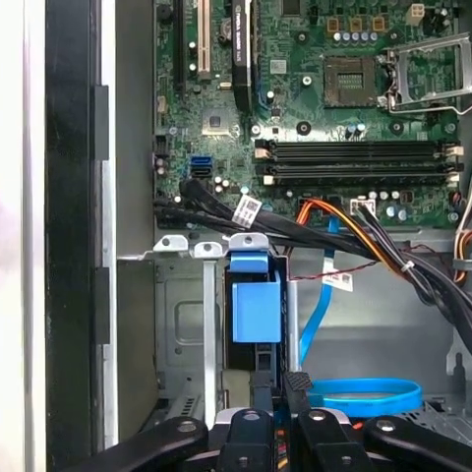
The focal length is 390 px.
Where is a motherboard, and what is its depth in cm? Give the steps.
Location: (275, 113)
Edge pixels: (155, 115), (456, 115)
Size in pixels = 456 - 155 = 301 px
Physical size ~ 24.3 cm
Depth = focal length * physical size / size in pixels = 390 * 24.3 / 301 = 31.5 cm
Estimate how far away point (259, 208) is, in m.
0.243
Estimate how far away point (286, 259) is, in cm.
18.3
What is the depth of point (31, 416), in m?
0.332
